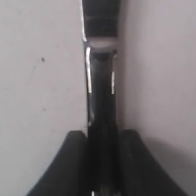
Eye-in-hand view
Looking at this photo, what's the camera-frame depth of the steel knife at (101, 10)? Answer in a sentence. In camera coordinates, the steel knife at (101, 10) has a depth of 10.9 centimetres.
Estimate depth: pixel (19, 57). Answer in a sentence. From where the picture was taken, pixel (19, 57) is about 11.8 centimetres away.
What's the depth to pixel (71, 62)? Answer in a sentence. In this image, the depth of pixel (71, 62) is roughly 11.8 centimetres.
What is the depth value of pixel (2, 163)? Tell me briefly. Pixel (2, 163) appears at a camera distance of 12.6 centimetres.
